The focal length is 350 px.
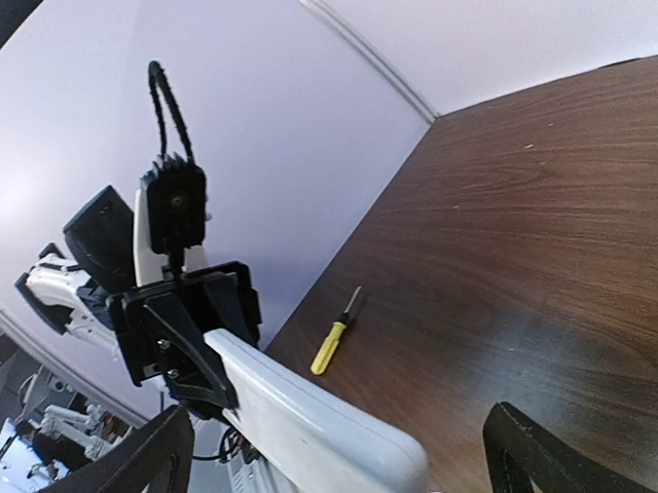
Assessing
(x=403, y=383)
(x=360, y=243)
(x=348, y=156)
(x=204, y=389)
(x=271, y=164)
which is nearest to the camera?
(x=204, y=389)

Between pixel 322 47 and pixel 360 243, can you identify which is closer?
pixel 360 243

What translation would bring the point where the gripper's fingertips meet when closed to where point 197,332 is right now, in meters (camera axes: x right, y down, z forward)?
(-0.072, -0.009, 0.075)

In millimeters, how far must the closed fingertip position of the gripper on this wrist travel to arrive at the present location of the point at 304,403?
19

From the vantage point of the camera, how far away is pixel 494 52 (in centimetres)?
54.7

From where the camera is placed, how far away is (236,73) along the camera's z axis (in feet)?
2.220

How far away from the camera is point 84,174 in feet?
1.904

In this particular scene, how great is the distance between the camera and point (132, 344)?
0.187 meters

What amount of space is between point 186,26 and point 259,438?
0.807 metres

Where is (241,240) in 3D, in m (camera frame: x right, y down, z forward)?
(-0.192, -0.007, 0.706)

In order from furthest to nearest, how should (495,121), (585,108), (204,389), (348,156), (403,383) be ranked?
(348,156), (495,121), (585,108), (403,383), (204,389)

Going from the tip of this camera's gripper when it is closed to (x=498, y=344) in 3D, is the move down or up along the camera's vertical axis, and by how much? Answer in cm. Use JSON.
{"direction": "down", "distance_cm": 3.6}

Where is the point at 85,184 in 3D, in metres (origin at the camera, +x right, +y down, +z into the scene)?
(-0.507, -0.123, 0.583)

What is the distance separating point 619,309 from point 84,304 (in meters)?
0.494

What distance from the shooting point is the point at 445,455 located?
247mm

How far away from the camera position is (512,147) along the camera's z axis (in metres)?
0.461

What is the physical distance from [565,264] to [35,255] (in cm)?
88.6

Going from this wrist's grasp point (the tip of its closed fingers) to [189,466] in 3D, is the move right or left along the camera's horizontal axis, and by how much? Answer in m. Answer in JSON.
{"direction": "left", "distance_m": 0.046}

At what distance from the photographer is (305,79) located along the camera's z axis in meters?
0.732

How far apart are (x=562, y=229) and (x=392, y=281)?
0.254m

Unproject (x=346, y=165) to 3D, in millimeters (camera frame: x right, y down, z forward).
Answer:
(30, -178, 780)

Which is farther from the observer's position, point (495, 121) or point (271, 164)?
point (271, 164)

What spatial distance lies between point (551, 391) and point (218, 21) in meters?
0.866

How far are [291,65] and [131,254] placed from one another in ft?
2.084

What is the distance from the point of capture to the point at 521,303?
29.2cm

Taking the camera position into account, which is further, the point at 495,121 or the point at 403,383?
the point at 495,121

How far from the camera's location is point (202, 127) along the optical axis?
0.661m
